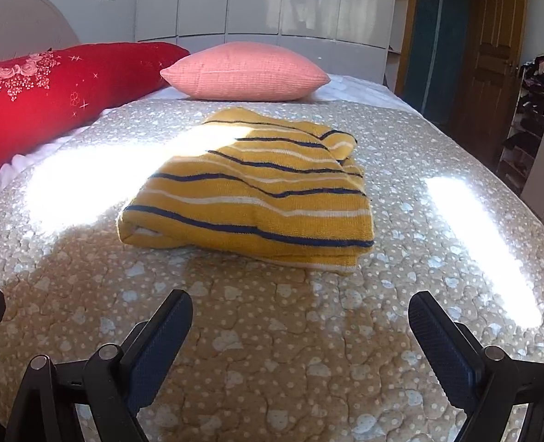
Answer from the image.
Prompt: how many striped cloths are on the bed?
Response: just one

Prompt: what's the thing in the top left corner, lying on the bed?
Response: it's a red pillow with a pale floral pattern.

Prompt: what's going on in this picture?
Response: a gripper is over a bed with a folded striped cloth on it, pillows toward the back, and patches of bright sunlight on the speckled bedcover.

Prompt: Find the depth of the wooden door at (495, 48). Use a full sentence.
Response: In camera coordinates, the wooden door at (495, 48) has a depth of 1658 mm.

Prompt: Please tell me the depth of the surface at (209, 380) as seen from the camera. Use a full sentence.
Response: In this image, the depth of the surface at (209, 380) is roughly 144 mm.

